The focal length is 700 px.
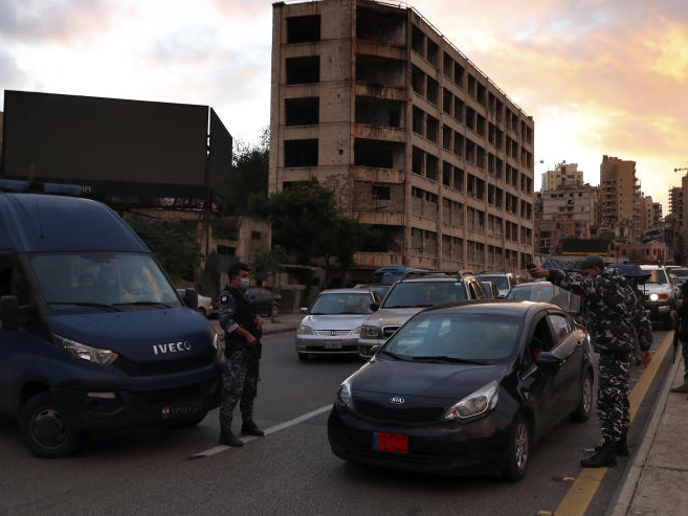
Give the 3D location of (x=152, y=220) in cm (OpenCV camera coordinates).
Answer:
(-883, -173, 3241)

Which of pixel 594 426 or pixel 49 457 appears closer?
pixel 49 457

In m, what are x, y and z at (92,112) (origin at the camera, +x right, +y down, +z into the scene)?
(-12.55, -7.26, 35.33)

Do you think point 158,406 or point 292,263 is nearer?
point 158,406

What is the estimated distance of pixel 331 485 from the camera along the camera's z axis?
5.75 m

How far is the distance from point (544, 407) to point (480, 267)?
6595 centimetres

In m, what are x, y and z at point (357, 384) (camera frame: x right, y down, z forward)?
(0.12, 1.11, 6.09)

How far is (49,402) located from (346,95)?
46.7m

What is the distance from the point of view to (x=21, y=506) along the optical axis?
5.29 m

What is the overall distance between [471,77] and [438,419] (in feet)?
221

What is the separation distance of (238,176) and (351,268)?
24034 mm

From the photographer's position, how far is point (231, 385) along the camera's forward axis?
278 inches

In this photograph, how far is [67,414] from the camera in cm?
635

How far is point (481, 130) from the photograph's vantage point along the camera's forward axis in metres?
72.6

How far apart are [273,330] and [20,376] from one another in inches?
666

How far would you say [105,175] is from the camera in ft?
116

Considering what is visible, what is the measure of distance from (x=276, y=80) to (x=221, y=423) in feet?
159

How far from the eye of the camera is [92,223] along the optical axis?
26.1 ft

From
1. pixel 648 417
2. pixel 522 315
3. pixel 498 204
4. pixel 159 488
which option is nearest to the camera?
pixel 159 488

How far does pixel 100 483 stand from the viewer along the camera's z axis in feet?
19.4

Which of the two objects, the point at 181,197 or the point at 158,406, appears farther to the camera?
the point at 181,197

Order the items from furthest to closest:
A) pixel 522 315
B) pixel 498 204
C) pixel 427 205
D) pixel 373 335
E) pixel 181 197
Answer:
pixel 498 204
pixel 427 205
pixel 181 197
pixel 373 335
pixel 522 315

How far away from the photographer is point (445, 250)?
61177mm
